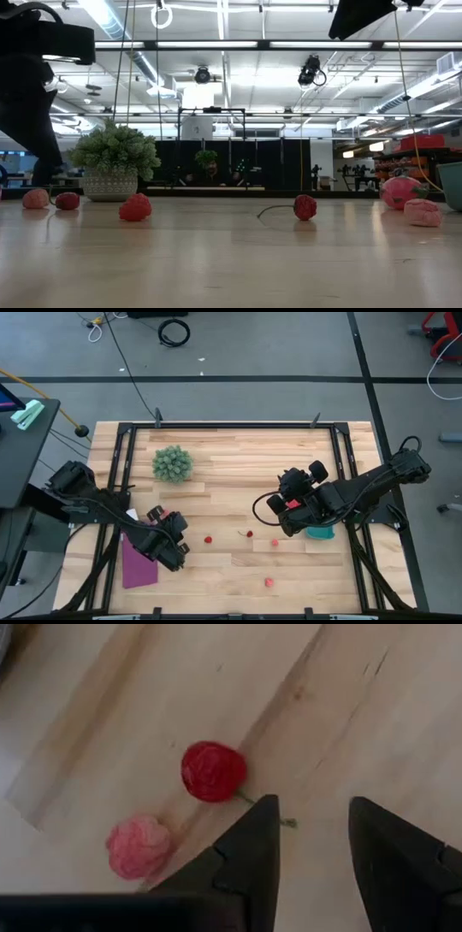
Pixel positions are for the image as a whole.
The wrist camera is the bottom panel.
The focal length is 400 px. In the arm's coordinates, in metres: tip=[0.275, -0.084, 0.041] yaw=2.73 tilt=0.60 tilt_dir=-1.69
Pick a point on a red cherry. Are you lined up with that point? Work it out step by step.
Red cherry: at (211, 771)
Spot straight below the gripper: (329, 823)
Error right in the picture ≈ -0.045 m
Error up in the picture ≈ 0.021 m
Picture right, in the arm's axes = (cos(yaw), sin(yaw)) = (cos(2.73), sin(2.73)) = (-0.916, 0.400)
Picture up, in the arm's axes = (-sin(yaw), cos(yaw)) = (-0.400, -0.916)
Move = error right · picture right + error up · picture up = -0.045 · (-0.916, 0.400) + 0.021 · (-0.400, -0.916) = (0.033, -0.037) m
New position = tip + move = (0.275, -0.084) + (0.033, -0.037) = (0.308, -0.121) m
Length of the move = √(0.033² + (-0.037)²) = 0.050 m
Lined up (within 0.02 m)? 0.050 ≥ 0.02, so no
